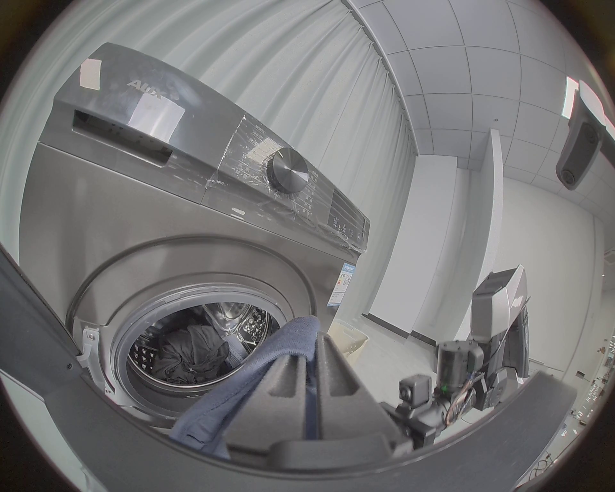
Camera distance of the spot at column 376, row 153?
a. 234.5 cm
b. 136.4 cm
b. 136.4 cm
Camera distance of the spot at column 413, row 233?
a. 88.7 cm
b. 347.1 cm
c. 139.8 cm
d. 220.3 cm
d. 220.3 cm
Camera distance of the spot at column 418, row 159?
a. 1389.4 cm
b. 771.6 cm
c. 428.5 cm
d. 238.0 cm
d. 238.0 cm
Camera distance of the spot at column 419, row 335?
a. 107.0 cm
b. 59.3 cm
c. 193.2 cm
c. 193.2 cm
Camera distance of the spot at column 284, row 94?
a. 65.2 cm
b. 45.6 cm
a. 65.2 cm
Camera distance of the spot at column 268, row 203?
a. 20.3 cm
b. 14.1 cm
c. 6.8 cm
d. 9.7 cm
a. 20.3 cm
